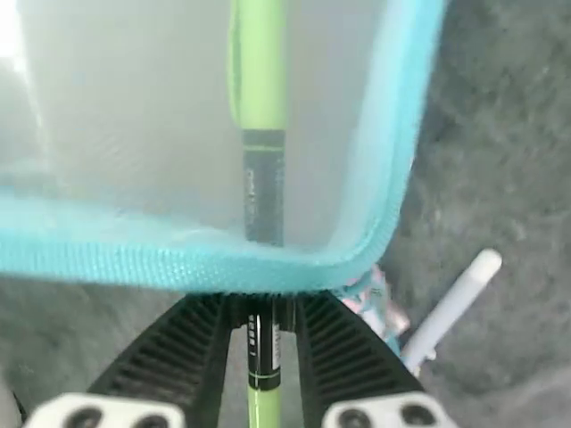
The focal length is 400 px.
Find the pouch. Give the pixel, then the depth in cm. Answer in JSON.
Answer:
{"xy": [134, 134], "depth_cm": 16.2}

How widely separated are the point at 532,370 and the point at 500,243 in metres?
0.089

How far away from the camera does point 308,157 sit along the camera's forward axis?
0.164m

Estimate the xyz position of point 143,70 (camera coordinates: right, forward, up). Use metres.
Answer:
(-0.058, 0.154, 0.055)

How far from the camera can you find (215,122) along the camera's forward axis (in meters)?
0.160

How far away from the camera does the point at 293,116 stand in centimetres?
15.9

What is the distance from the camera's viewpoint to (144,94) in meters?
0.157

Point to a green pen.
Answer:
[260,80]

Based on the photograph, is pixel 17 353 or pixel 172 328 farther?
pixel 17 353

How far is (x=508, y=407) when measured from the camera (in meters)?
0.243

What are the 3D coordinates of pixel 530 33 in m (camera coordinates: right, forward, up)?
(0.095, 0.162, 0.073)

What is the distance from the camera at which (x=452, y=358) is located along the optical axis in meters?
0.228

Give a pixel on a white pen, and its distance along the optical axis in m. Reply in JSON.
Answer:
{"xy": [451, 308], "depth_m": 0.214}

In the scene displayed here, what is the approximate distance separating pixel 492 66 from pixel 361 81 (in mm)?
58

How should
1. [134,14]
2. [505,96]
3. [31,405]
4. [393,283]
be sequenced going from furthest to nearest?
[31,405] > [393,283] > [505,96] > [134,14]

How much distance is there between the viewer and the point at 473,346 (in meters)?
0.224

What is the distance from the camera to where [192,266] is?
0.340ft

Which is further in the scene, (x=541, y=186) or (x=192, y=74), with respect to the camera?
(x=541, y=186)

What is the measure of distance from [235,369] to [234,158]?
0.433ft

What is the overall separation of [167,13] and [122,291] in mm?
138
